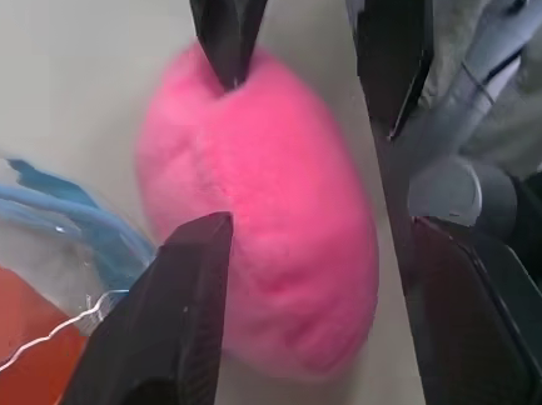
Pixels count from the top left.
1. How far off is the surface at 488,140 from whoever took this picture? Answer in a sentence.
In this image, the depth of the surface at 488,140 is roughly 947mm.
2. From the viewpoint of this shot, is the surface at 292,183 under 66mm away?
No
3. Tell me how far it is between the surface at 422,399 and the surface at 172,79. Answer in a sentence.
The actual distance between the surface at 422,399 and the surface at 172,79 is close to 133mm.
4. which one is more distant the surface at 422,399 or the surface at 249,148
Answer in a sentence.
Between the surface at 422,399 and the surface at 249,148, the one lying at greater depth is the surface at 422,399.
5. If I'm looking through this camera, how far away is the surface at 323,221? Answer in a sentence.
The estimated depth of the surface at 323,221 from the camera is 108mm.
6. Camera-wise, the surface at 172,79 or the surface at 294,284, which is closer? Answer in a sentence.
Of the two, the surface at 172,79 and the surface at 294,284, the one nearest the camera is the surface at 294,284.
